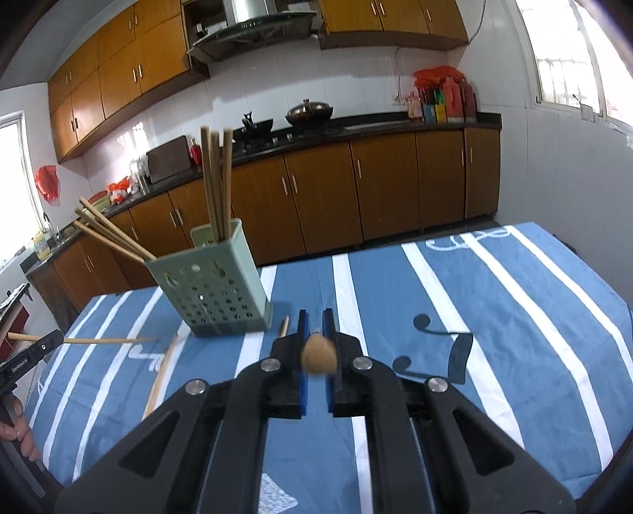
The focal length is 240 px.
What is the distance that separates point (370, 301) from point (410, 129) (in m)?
1.313

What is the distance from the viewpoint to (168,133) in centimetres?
156.0

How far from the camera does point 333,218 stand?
4.889ft

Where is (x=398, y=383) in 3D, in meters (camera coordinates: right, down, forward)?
(0.025, 0.038, 0.064)

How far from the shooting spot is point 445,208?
150.7cm

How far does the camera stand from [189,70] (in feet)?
3.516

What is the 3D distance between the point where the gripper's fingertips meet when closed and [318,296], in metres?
0.234

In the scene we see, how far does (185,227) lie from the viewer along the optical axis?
141.1 cm

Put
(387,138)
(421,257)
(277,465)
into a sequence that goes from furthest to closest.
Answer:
(387,138) > (421,257) > (277,465)

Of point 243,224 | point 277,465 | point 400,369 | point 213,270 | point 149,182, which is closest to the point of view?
point 277,465

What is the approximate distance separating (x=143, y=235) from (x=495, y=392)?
74.36 inches

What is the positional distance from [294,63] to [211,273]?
1.880m

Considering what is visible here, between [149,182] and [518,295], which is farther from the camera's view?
[149,182]

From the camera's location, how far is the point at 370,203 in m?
1.456

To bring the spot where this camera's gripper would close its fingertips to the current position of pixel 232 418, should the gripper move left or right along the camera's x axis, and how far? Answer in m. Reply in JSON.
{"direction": "left", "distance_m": 0.022}

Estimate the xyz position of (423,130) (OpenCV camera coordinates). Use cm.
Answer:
(65.1, -77.4, 122.5)

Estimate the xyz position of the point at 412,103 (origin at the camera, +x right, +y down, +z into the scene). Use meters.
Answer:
(0.760, -1.217, 1.529)

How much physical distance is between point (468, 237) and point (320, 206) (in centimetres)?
109.5

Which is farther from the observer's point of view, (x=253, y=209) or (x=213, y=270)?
(x=253, y=209)

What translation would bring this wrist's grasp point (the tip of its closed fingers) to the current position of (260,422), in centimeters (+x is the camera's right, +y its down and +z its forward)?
(-1.5, 0.6, -7.8)

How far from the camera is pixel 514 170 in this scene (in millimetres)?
1201

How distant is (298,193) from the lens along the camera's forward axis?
4.553 ft

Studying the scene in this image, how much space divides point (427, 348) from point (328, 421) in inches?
5.35

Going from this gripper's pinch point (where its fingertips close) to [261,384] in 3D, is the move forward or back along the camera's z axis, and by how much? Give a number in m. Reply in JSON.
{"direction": "back", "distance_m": 0.064}

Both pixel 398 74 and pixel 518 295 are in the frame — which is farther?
pixel 398 74

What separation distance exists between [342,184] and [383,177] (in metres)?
0.258

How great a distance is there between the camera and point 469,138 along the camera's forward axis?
1238mm
